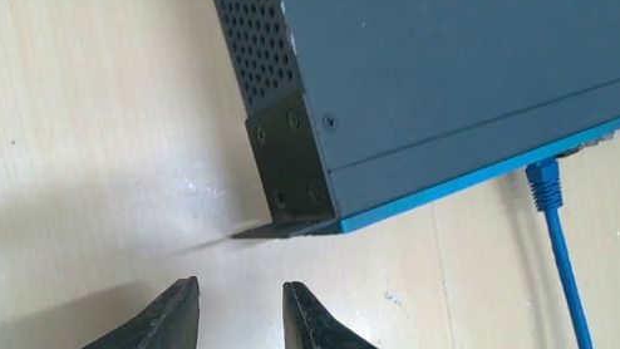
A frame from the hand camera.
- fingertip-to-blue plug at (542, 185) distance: 16.0 centimetres
